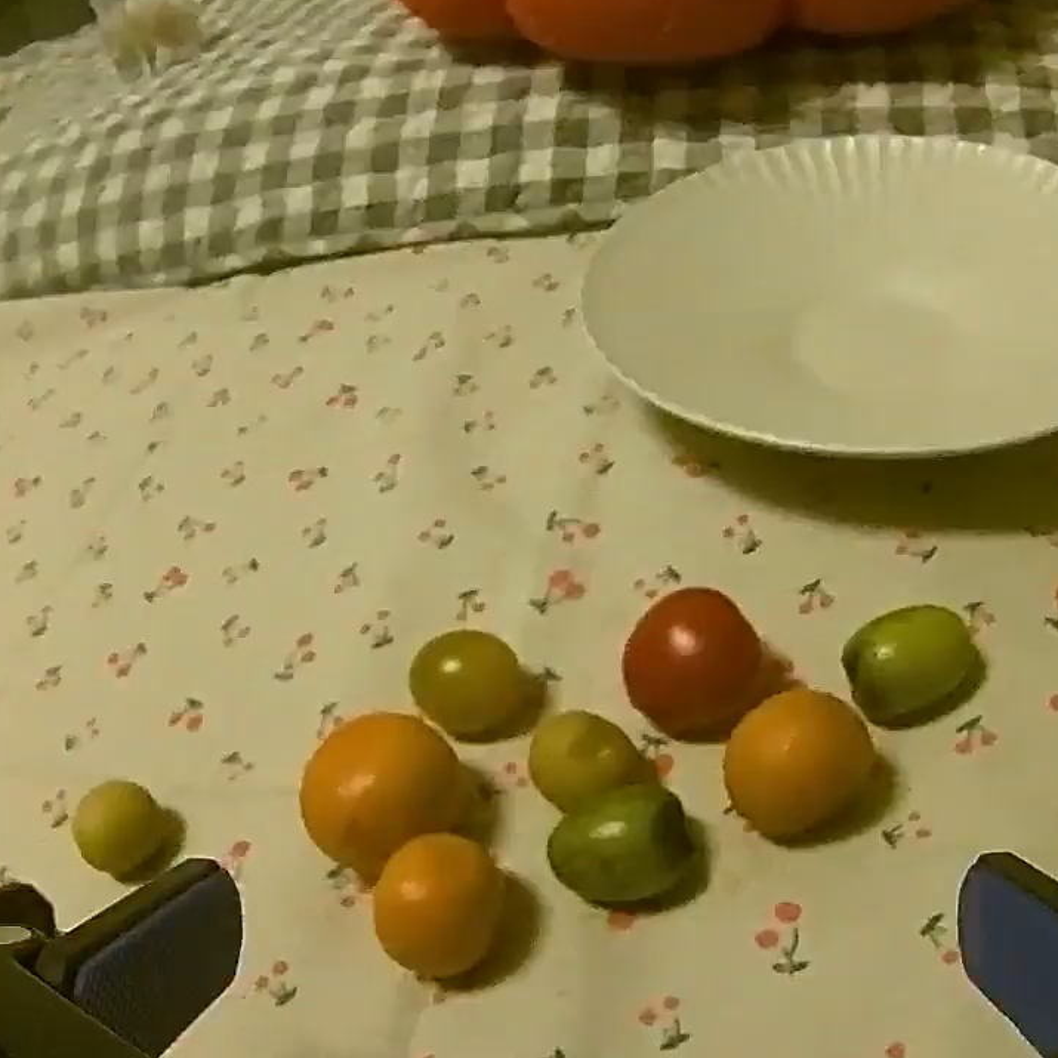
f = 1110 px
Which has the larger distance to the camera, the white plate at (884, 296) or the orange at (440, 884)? white plate
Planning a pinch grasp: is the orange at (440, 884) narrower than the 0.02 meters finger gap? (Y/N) N
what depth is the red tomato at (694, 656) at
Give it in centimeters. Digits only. 28.4
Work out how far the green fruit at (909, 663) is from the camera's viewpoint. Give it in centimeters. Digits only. 27.5
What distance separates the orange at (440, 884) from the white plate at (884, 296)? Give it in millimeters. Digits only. 289
